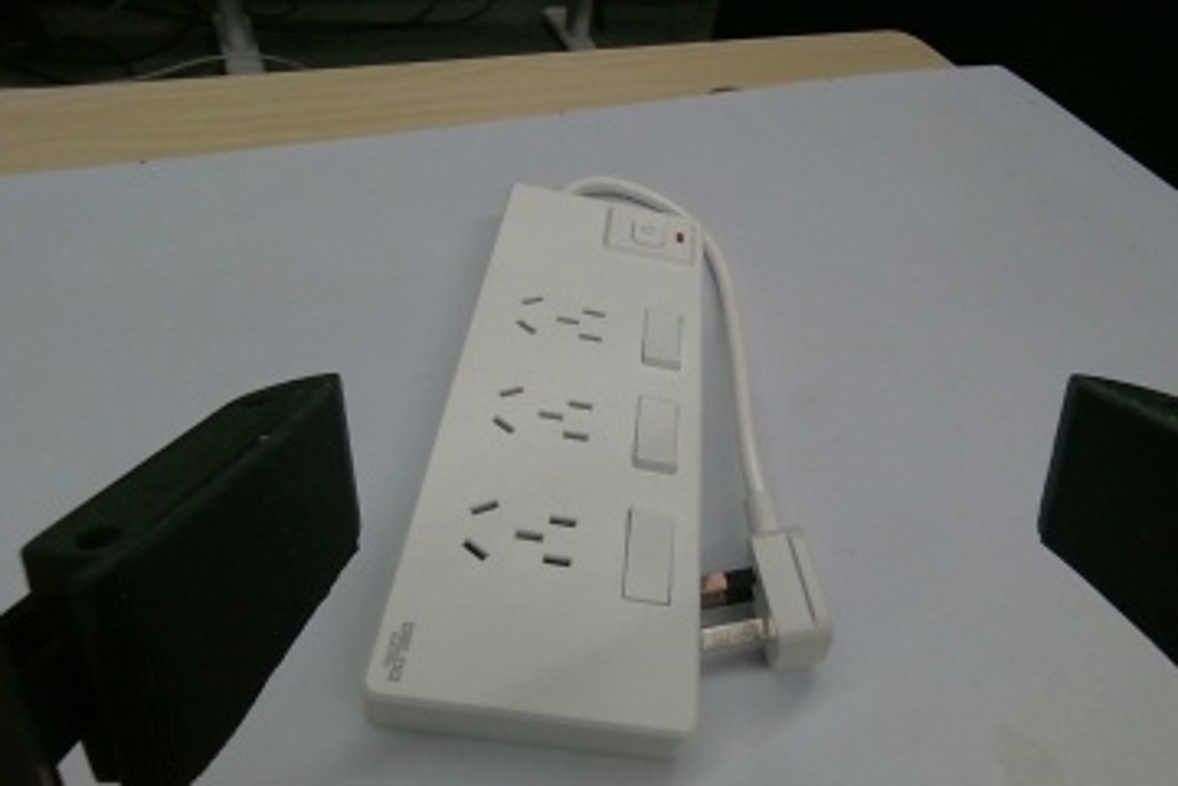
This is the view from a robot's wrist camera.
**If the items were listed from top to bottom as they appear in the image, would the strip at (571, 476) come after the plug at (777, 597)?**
No

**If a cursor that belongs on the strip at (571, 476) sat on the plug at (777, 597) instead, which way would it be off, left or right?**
Right

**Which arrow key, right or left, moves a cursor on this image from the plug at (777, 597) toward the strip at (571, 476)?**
Left

